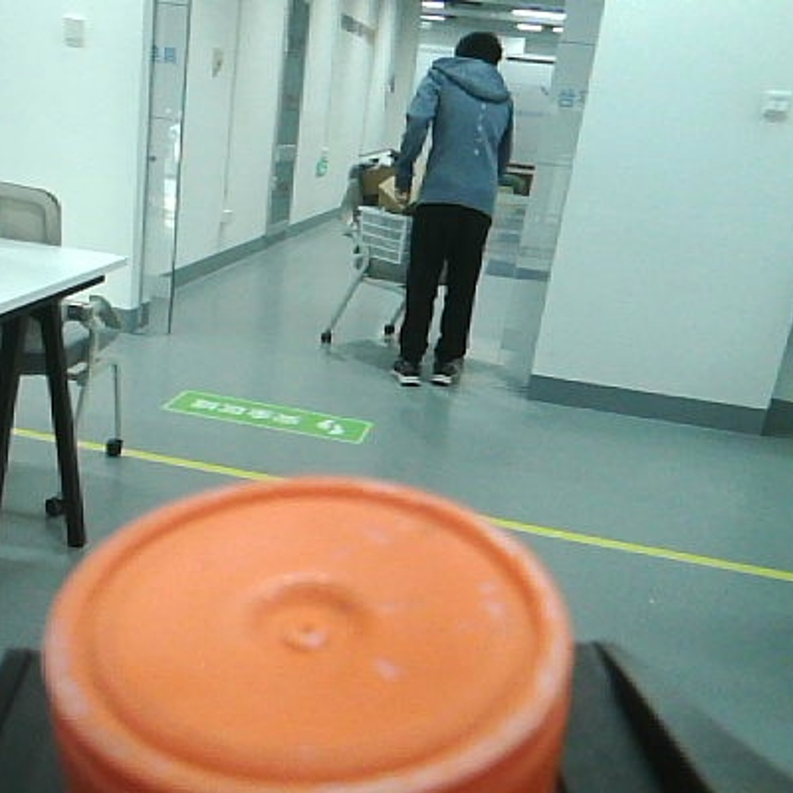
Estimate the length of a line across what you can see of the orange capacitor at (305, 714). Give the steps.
Real size ≈ 4.1 cm
Edge pixels: (50, 714), (567, 714)
Size in pixels = 567 − 50 = 517 px
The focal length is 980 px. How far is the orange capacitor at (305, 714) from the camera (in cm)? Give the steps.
Distance from the camera = focal length × real size / size in pixels = 980 × 4.1 / 517 = 7.8 cm
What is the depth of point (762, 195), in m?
3.838
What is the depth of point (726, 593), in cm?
263.3
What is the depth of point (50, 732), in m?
0.089
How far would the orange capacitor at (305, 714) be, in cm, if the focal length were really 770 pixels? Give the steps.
Distance from the camera = focal length × real size / size in pixels = 770 × 4.1 / 517 = 6.1 cm
